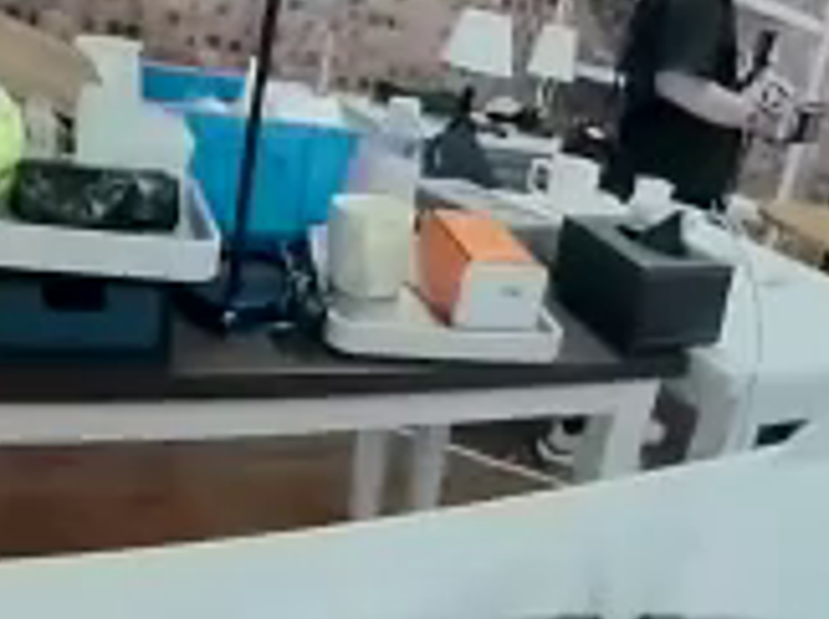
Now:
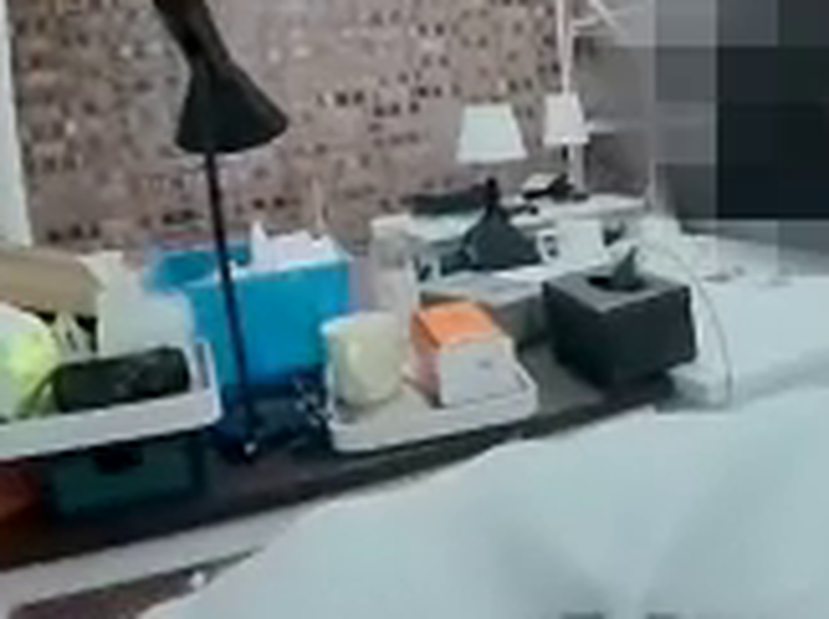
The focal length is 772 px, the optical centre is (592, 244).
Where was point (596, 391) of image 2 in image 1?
[613, 351]
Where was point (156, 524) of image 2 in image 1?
[97, 385]
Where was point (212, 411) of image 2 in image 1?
[206, 266]
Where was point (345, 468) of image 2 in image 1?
[331, 369]
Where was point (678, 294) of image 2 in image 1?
[721, 271]
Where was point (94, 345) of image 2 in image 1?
[71, 147]
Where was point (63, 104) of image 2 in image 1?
out of view
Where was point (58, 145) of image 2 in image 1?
out of view
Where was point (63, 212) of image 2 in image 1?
out of view
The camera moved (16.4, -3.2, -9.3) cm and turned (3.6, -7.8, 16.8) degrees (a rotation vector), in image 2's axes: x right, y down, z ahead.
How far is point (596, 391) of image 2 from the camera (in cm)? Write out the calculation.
Same point in image 1: (613, 351)
Lens distortion: small
Corrected for the turn = (613, 351) rotated by (-3.6, 7.8, -16.8) degrees = (757, 376)
Disparity in x = 757 - 596 = 161 px
Pixels from centre = 757 - 592 = 165 px
Depth = (focal length * move right - pixels from centre * move ahead) / disparity = (772 * 16.4 - 165 * (-9.3)) / 161 = (12660.8 - (-1534.5)) / 161 = 14195.3 / 161 = 88.2 cm
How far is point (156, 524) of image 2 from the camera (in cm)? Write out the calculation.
Same point in image 1: (97, 385)
Lens distortion: too large to triangulate
Depth ~ 63.6 cm
